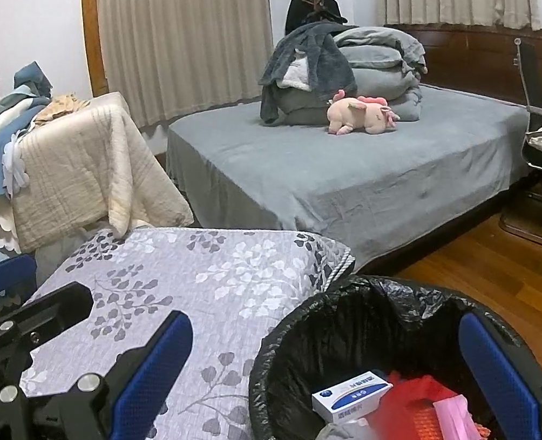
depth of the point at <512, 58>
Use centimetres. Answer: About 162.9cm.
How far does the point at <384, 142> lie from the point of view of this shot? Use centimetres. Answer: About 117.8cm.
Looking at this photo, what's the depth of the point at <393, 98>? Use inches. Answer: About 55.7in.
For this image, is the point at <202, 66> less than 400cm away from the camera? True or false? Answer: True.
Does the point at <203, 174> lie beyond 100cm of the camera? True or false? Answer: True.
